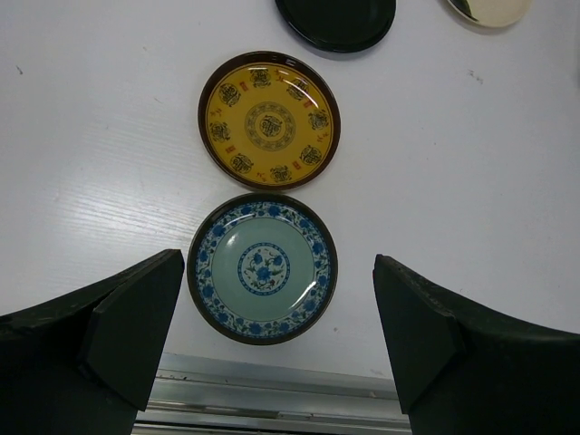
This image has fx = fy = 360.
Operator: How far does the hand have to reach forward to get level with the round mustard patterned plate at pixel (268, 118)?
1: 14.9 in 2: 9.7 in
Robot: 2
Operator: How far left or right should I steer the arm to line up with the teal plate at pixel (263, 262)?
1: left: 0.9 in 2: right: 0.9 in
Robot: 1
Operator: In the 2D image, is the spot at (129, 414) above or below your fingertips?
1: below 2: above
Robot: 1
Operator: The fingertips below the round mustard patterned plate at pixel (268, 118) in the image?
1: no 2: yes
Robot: 2
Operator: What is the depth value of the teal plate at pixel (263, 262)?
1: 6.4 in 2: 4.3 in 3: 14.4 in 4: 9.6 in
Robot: 3
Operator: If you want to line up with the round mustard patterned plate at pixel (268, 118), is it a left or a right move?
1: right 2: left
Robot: 2
